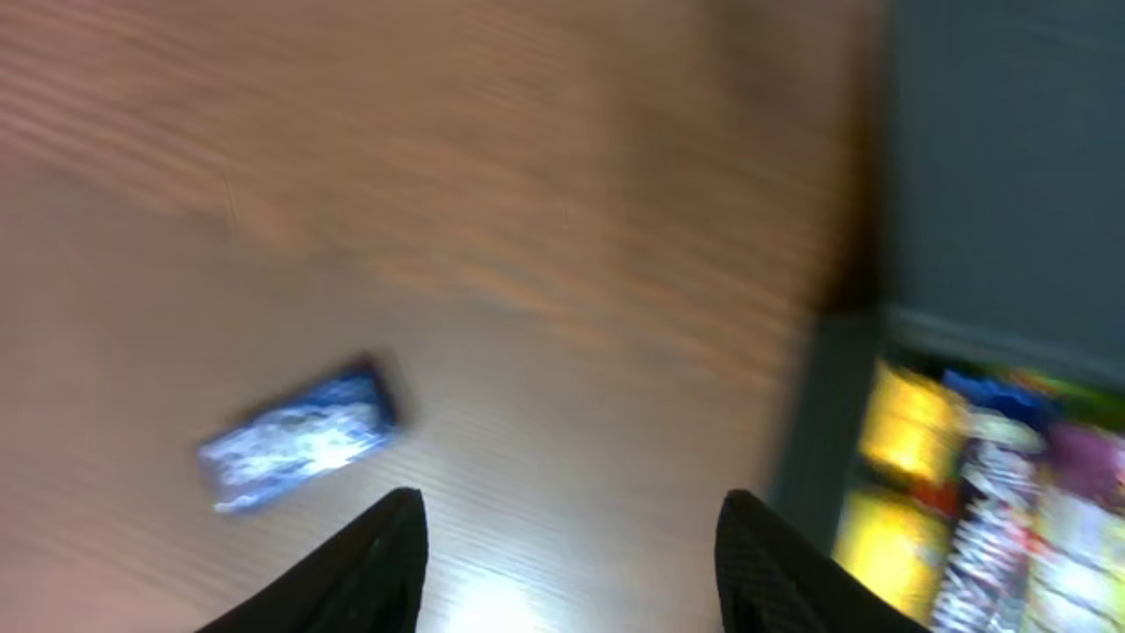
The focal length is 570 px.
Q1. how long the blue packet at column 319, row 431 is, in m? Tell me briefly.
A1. The longest visible dimension of the blue packet at column 319, row 431 is 0.097 m.

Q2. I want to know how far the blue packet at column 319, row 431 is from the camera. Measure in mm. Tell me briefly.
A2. The blue packet at column 319, row 431 has a depth from the camera of 262 mm.

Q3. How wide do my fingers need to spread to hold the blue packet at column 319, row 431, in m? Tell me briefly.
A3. The blue packet at column 319, row 431 measures 0.036 m across.

